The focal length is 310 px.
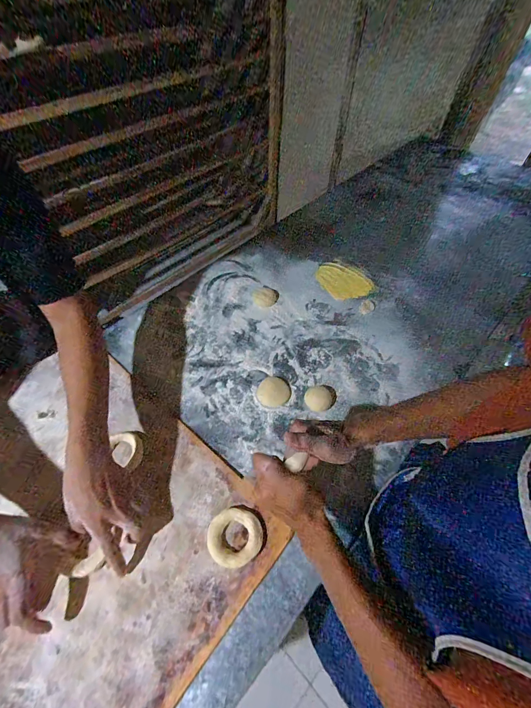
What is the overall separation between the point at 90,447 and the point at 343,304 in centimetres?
57.7

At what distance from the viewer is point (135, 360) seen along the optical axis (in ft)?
2.091

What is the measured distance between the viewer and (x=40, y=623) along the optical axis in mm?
383

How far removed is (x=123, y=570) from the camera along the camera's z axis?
16.74 inches

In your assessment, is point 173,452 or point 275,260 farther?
point 275,260

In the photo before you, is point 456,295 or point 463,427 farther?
point 456,295

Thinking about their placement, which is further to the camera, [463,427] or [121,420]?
[121,420]

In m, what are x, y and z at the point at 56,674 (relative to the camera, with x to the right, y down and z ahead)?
(-0.255, 0.391, 0.375)

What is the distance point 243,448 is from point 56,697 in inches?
14.34

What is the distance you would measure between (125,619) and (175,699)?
106 millimetres

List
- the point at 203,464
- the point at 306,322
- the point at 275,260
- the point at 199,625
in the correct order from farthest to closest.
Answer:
the point at 275,260
the point at 306,322
the point at 203,464
the point at 199,625

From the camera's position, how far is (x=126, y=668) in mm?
379

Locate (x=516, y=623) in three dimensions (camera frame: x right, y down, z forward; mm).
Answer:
(215, 231, 262)

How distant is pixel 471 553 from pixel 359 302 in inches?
20.52

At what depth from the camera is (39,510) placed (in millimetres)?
473

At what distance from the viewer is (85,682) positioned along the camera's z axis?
14.61 inches

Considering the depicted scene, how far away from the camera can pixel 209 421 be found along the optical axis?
56.2 cm

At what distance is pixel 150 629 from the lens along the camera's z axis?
39.8cm

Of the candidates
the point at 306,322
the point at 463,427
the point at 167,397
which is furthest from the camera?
the point at 306,322

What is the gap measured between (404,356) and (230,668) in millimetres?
566

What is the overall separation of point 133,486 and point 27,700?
0.803 ft

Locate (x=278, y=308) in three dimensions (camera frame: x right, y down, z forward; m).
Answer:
(0.031, -0.105, 0.715)

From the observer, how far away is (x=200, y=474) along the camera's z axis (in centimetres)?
50.9
